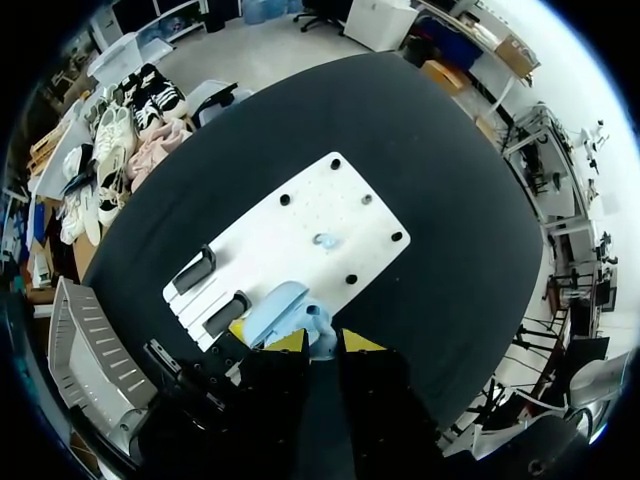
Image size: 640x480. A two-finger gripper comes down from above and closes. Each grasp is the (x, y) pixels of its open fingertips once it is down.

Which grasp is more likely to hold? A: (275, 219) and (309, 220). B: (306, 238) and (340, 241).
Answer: B

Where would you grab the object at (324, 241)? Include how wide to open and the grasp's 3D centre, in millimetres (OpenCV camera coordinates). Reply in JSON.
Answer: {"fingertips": [[310, 229], [335, 255]], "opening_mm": 41, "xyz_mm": [-2, -10, 241]}

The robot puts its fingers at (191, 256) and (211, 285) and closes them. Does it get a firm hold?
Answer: Yes

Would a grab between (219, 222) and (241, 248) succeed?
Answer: No

